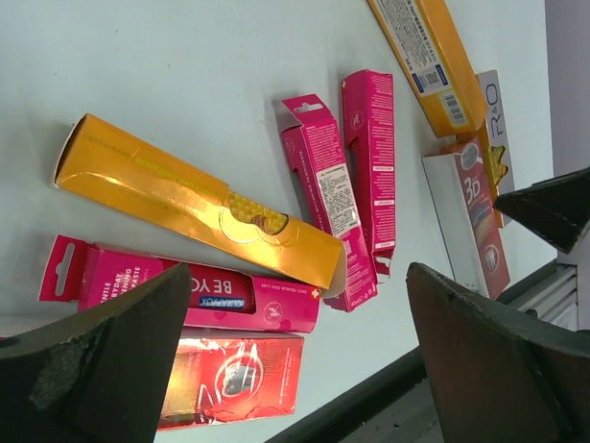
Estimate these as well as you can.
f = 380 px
[request] The point at (462, 328) is how far from the camera?
a: 10 centimeters
b: 14 centimeters
[reply] a: 10 centimeters
[request] the point at (321, 89) or the point at (414, 88) nearer to camera
a: the point at (321, 89)
b: the point at (414, 88)
[reply] a: the point at (321, 89)
[request] Compare the point at (270, 82) with the point at (115, 128): which one is closer to the camera?
a: the point at (270, 82)
b: the point at (115, 128)
[reply] b: the point at (115, 128)
[request] Find the depth of the point at (307, 317).
a: 40 centimeters
b: 28 centimeters
c: 83 centimeters
d: 58 centimeters
[reply] b: 28 centimeters
[request] What depth does the camera see the point at (308, 290) at?
a: 16 centimeters
b: 6 centimeters
c: 10 centimeters
d: 28 centimeters
[reply] d: 28 centimeters
[request] Compute the norm of the vector from the point at (321, 89) to the point at (308, 290).
a: 18 centimeters
b: 57 centimeters
c: 32 centimeters
d: 103 centimeters
[reply] a: 18 centimeters
